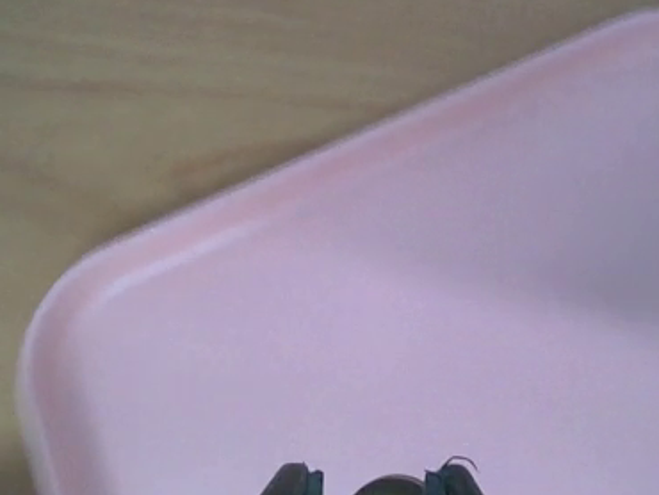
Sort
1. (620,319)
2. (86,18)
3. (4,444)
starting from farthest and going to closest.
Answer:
(86,18)
(4,444)
(620,319)

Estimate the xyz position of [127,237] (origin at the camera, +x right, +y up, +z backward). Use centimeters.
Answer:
(-5.5, 0.3, -19.3)

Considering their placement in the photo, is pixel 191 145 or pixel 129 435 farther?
pixel 191 145

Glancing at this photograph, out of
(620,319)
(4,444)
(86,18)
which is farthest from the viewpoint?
(86,18)

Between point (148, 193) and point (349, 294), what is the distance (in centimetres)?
6.9

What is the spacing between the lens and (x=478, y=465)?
173mm

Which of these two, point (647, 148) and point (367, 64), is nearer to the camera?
point (647, 148)

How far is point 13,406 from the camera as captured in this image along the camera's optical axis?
0.20m

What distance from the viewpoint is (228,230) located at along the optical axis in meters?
0.20

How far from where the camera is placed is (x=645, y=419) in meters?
0.17

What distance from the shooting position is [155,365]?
19.5cm

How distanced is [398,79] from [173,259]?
83mm

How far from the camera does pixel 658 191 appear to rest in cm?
18.0

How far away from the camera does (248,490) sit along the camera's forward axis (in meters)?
0.18

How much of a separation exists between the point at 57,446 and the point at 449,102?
0.457 ft

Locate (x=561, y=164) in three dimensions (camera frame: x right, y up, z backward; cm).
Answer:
(6.3, 2.2, -18.6)

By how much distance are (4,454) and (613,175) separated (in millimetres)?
186

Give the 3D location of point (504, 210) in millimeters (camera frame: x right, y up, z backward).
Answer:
(47, 10, -187)

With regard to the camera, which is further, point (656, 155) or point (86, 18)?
point (86, 18)

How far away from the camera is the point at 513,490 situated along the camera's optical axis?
6.70 inches

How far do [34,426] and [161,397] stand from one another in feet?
0.11

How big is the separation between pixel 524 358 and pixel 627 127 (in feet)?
0.23

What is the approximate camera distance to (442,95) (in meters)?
0.20
